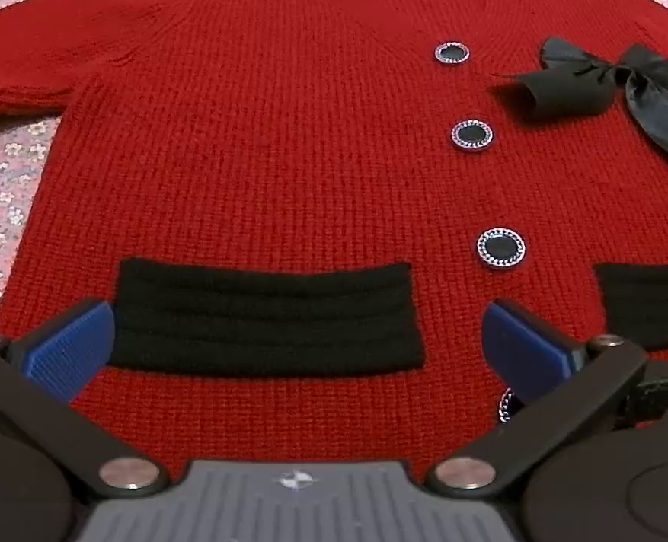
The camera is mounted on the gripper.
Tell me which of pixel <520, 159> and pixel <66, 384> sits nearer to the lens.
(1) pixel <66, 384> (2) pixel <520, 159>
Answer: (1)
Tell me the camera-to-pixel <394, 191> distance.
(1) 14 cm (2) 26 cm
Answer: (2)
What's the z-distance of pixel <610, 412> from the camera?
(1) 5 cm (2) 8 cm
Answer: (2)
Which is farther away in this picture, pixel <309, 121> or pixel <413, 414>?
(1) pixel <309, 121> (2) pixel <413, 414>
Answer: (1)
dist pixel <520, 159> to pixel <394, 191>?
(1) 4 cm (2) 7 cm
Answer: (2)
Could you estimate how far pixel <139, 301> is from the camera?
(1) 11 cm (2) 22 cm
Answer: (2)
